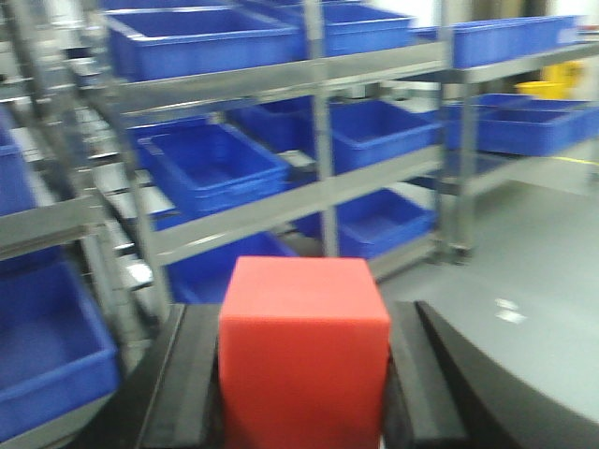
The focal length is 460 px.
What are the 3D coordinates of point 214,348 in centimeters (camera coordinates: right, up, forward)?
(-1.7, -2.8, 9.3)

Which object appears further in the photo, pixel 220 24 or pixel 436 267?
pixel 436 267

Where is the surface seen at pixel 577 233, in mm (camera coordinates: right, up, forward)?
(1367, -128, 2287)

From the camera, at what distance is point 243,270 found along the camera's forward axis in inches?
4.02

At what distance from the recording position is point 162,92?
3.773 feet

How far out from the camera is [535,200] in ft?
8.627

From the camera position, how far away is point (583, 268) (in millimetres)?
2044

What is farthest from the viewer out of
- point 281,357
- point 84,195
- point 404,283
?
point 404,283

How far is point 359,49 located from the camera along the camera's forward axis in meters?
1.561

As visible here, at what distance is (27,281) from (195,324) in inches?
61.30

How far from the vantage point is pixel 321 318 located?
82 millimetres

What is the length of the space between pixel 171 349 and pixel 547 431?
6.5cm

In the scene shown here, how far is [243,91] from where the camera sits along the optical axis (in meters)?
1.287

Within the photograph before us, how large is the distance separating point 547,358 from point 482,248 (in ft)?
2.410

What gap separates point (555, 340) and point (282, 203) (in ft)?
3.587

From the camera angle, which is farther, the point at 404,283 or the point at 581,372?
the point at 404,283

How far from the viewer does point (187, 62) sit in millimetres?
1182
